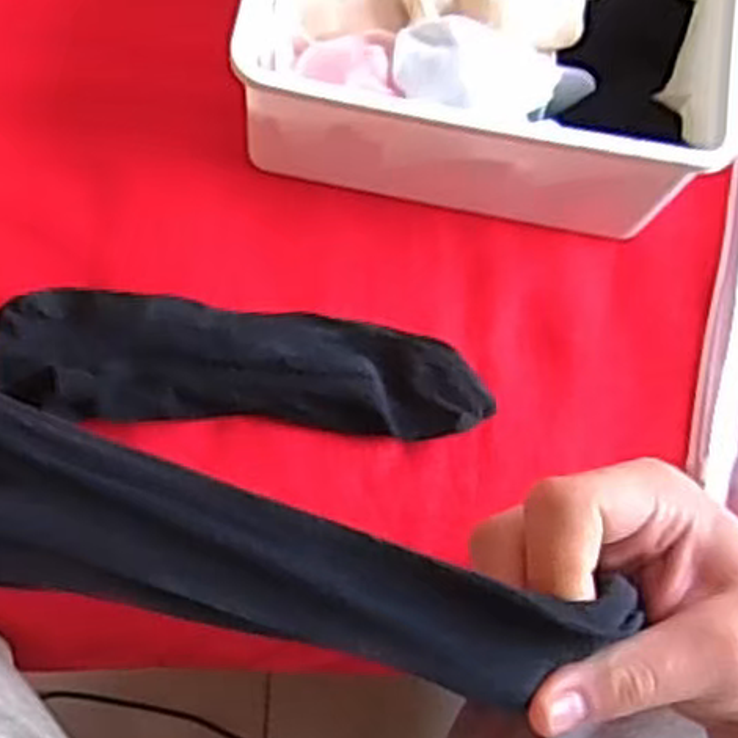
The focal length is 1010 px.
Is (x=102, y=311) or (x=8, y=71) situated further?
(x=8, y=71)

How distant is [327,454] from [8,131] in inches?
8.86

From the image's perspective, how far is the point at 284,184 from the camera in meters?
0.501

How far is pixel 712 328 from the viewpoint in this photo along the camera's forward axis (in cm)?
50.4

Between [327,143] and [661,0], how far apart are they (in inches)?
6.97

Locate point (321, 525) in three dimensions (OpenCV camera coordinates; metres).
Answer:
(-0.014, 0.045, 0.284)

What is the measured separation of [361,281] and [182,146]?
0.355 feet

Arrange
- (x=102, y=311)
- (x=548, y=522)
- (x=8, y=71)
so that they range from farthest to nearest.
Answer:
(x=8, y=71) → (x=102, y=311) → (x=548, y=522)

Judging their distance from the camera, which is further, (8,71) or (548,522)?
(8,71)

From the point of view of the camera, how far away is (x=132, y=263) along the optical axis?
480 millimetres

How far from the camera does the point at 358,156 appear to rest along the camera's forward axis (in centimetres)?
48.2

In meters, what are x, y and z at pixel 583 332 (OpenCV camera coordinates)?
(0.098, -0.014, 0.502)

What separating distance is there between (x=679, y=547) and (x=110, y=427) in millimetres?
240

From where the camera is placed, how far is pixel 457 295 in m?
0.498

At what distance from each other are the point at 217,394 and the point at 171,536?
0.177 m

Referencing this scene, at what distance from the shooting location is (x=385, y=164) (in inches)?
19.06

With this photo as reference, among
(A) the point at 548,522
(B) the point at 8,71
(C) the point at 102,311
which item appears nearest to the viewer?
(A) the point at 548,522

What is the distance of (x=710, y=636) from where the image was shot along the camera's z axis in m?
0.310

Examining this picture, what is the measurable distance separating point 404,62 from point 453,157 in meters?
0.046

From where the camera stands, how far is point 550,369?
0.492 m

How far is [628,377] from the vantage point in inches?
19.46

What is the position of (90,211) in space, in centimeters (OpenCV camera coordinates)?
(-13.4, -7.3, 48.9)
